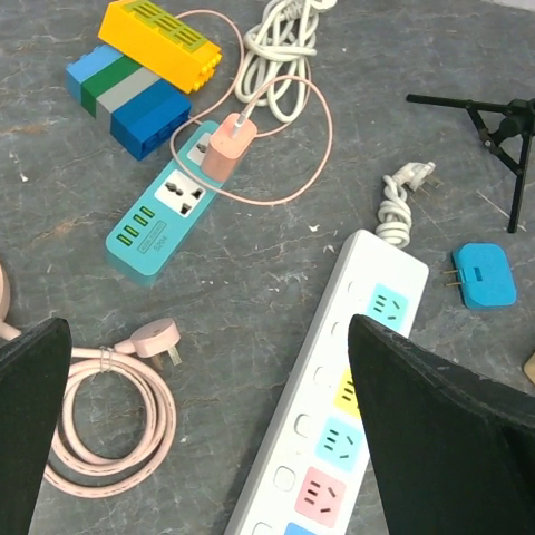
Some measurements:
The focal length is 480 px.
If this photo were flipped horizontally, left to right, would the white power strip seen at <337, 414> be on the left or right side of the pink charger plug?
left
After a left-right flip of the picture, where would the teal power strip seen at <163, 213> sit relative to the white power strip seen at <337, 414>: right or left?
right
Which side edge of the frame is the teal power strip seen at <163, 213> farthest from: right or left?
right
